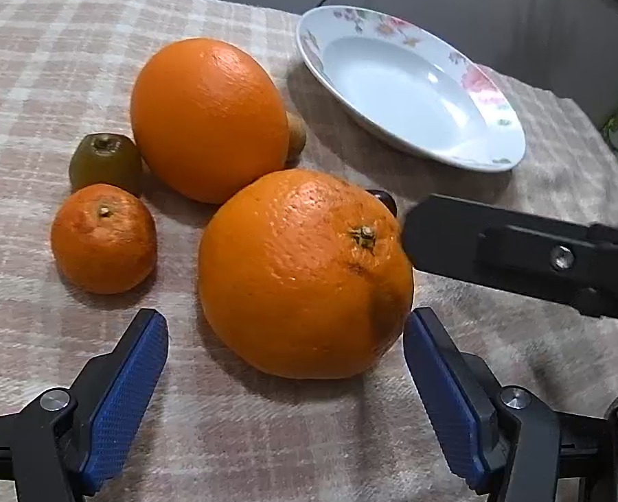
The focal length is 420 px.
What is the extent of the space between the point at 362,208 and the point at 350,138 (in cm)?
12.9

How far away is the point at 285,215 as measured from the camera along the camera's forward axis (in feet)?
0.405

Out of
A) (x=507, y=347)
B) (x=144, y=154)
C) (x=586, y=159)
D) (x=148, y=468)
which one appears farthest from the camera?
(x=586, y=159)

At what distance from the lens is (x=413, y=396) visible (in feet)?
0.541

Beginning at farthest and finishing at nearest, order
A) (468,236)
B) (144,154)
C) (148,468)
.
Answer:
1. (144,154)
2. (148,468)
3. (468,236)

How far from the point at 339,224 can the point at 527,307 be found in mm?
154

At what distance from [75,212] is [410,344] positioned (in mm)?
112

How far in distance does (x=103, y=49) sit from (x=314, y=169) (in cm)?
15.3

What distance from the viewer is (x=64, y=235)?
0.399ft

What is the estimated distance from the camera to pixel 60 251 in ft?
0.405

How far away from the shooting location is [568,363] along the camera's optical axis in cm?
20.6

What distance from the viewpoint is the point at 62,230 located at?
0.401 ft

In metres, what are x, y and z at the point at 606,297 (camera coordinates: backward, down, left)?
(-0.074, 0.012, -0.064)

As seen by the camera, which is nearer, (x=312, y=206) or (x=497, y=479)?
(x=497, y=479)

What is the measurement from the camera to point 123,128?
19.2 cm

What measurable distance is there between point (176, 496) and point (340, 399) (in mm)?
70

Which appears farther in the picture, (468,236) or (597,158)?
(597,158)

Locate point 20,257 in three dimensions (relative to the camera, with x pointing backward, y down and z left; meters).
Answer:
(-0.136, 0.005, 0.111)

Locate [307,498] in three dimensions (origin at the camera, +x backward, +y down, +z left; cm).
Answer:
(-12.9, 8.6, -0.1)

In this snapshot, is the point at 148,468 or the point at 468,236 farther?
the point at 148,468

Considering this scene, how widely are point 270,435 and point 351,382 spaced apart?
0.128 feet

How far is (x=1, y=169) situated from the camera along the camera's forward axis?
153 millimetres

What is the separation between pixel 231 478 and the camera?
0.409 ft
